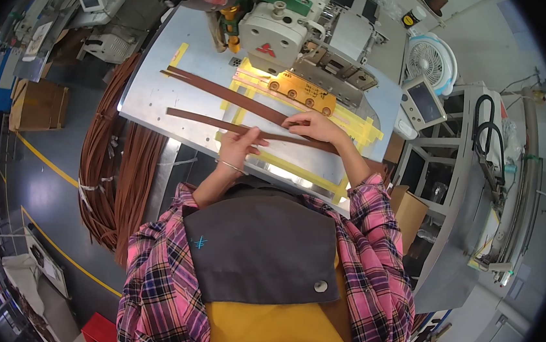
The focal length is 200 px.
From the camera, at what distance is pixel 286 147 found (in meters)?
0.524

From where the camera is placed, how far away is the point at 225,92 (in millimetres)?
489

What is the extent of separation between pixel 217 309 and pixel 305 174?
0.420 meters

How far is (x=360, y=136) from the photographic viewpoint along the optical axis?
1.769 ft

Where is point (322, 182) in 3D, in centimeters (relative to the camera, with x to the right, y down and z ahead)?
(13.8, 3.1, 54.2)

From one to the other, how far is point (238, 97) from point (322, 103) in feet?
0.727

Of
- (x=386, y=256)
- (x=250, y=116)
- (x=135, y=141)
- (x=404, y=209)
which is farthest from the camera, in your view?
(x=404, y=209)

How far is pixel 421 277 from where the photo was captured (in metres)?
0.748

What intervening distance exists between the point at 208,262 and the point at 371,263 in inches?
8.49

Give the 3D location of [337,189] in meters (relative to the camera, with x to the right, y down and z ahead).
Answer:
(0.186, 0.052, 0.547)

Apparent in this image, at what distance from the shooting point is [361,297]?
7.21 inches

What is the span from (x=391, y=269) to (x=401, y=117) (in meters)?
0.685

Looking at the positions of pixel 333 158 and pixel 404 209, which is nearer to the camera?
pixel 333 158

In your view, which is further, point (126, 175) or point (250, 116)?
point (126, 175)

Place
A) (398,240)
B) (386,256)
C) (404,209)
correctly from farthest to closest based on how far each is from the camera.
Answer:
(404,209), (398,240), (386,256)

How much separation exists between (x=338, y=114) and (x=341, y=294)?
0.464 m

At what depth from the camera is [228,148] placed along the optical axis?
0.375m

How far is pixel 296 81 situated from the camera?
478 millimetres

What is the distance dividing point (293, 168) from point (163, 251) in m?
0.395

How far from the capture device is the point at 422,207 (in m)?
0.897

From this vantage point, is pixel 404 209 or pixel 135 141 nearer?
pixel 135 141

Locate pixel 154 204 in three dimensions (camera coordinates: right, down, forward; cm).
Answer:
(-51.7, 14.4, 75.3)

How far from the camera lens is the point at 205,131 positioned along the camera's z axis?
1.628ft
